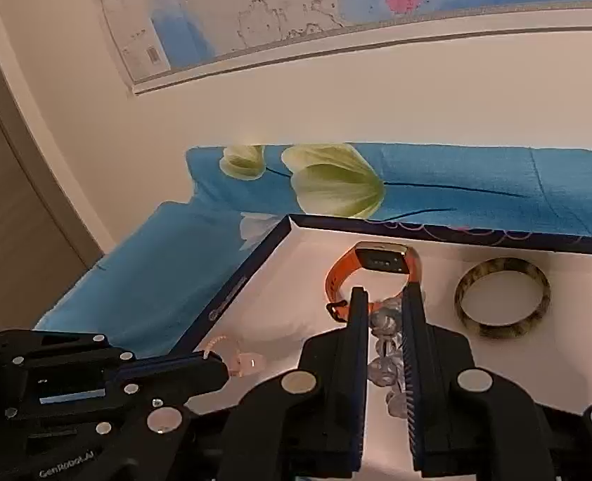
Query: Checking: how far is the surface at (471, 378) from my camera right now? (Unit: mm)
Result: 77
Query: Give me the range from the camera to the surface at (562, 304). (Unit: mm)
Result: 225
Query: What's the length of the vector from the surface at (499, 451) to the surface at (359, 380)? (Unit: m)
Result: 0.03
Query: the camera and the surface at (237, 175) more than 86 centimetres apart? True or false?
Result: false
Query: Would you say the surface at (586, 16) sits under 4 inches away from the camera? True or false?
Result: false
